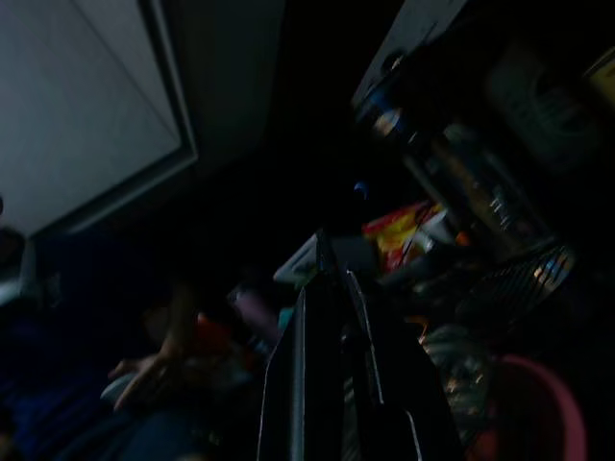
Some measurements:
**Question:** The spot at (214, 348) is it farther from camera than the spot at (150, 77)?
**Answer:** yes

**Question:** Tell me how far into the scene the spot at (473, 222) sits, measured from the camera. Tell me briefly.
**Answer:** Its depth is about 40.7 cm.

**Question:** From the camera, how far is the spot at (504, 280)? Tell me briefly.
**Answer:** Approximately 37.6 cm.

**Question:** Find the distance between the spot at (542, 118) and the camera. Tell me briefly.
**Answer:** The camera is 35.2 cm from the spot at (542, 118).

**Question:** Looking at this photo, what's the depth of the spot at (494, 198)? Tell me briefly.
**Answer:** I'd say 37.0 cm.

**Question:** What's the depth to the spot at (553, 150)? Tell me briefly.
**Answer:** Looks like 35.0 cm.

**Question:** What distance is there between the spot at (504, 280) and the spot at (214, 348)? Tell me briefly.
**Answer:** It comes to 87.1 cm.

